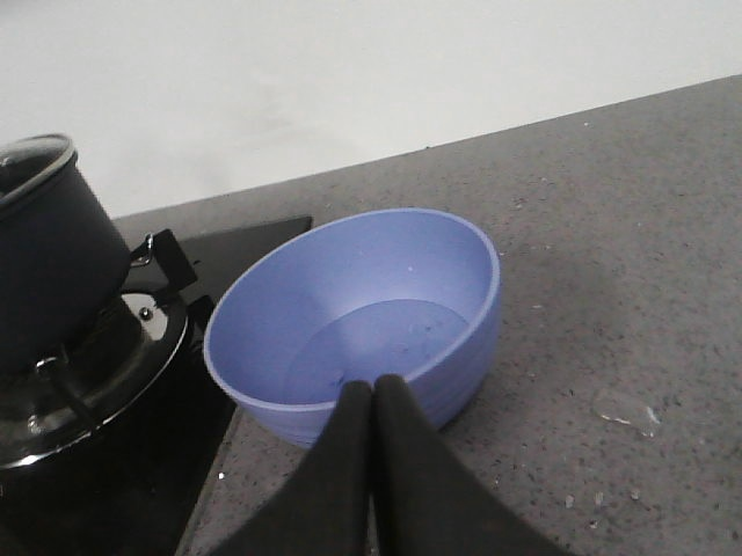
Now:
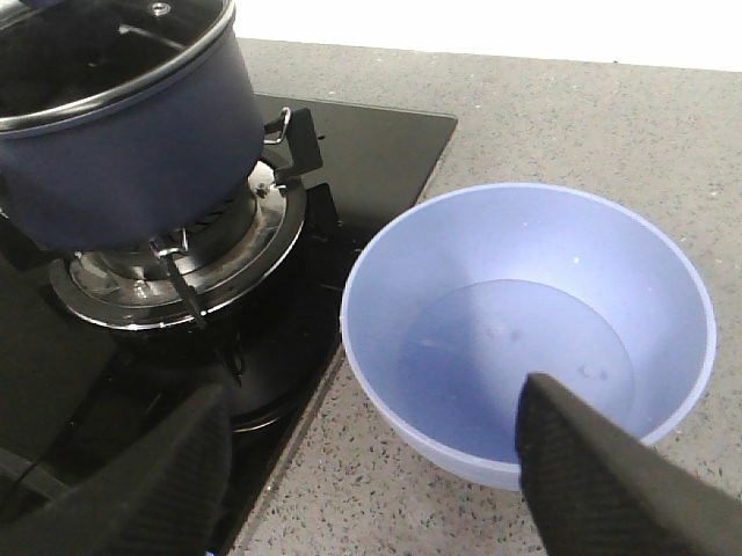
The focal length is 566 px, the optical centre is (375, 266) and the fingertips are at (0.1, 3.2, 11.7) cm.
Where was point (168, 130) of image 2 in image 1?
[24, 251]
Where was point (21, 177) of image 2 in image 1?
out of view
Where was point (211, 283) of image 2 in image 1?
[103, 397]
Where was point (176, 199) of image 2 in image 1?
[47, 314]
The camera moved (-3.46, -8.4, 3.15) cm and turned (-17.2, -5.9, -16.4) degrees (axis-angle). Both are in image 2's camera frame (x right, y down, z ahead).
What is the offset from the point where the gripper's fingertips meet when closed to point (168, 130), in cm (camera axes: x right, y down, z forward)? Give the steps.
Same point in image 1: (24, 251)
Lens distortion: small
Without the rotation = (24, 251) rotated by (17.2, 5.9, 16.4) degrees = (119, -13)
Disparity in y = -13 - 130 = -143 px
Pixels from centre = -13 - 266 = -279 px
Depth = (focal length × move down - pixels from centre × move ahead) / disparity = (566 × (-8.4) - (-279) × 3.15) / (-143) = (-4754.4 - (-878.85)) / (-143) = -3875.55 / (-143) = 27.1 cm
Right of the camera ≈ -9.8 cm
Down from the camera ≈ -6.4 cm
From the fingertips = (right, down, depth) - fingertips = (-9.8, -6.4, 27.1) - (0.1, 3.2, 11.7) = (-9.9, -9.6, 15.4) cm
Between the fingers? no
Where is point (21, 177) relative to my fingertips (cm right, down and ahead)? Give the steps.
Same point in image 1: out of view, so can't triangulate
Depth ≈ 26.4 cm
Right of the camera ≈ -16.3 cm
Down from the camera ≈ -4.1 cm
From the fingertips = (right, down, depth) - fingertips = (-16.3, -4.1, 26.4) - (0.1, 3.2, 11.7) = (-16.4, -7.3, 14.7) cm
Between the fingers? no
